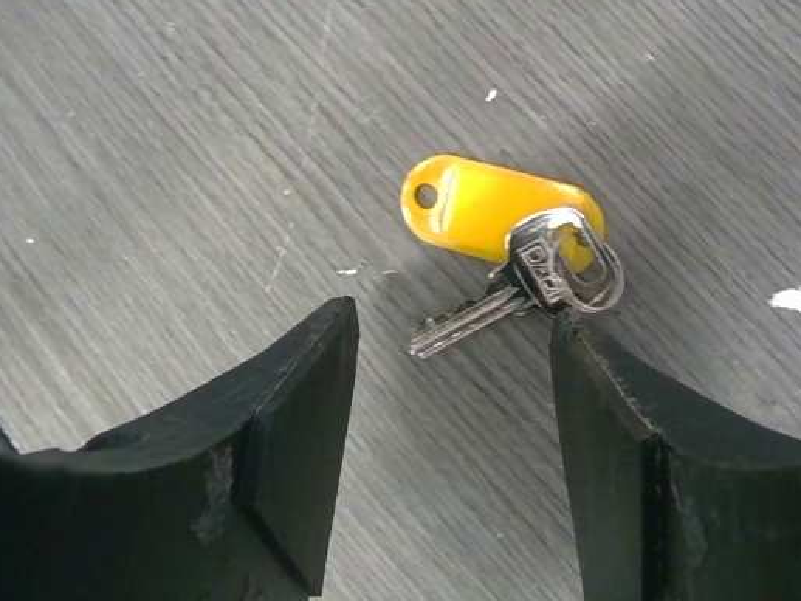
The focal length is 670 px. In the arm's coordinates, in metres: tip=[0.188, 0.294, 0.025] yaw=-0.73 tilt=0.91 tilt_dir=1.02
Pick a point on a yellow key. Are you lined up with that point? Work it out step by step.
Yellow key: at (465, 197)
Where the gripper would land if lowered straight down: (465, 315)
Error right in the image ≈ 0.002 m
Error up in the image ≈ 0.028 m
Image right, in the arm's axes = (cos(yaw), sin(yaw)) = (cos(-0.73), sin(-0.73)) = (0.745, -0.667)
Image up, in the arm's axes = (-sin(yaw), cos(yaw)) = (0.667, 0.745)
Move = error right × image right + error up × image up = 0.002 × (0.745, -0.667) + 0.028 × (0.667, 0.745) = (0.020, 0.020) m
Target = tip + move = (0.188, 0.294) + (0.020, 0.020) = (0.208, 0.314) m
Length of the move = √(0.020² + 0.020²) = 0.028 m
Lined up (within 0.02 m)? 0.028 ≥ 0.02, so no
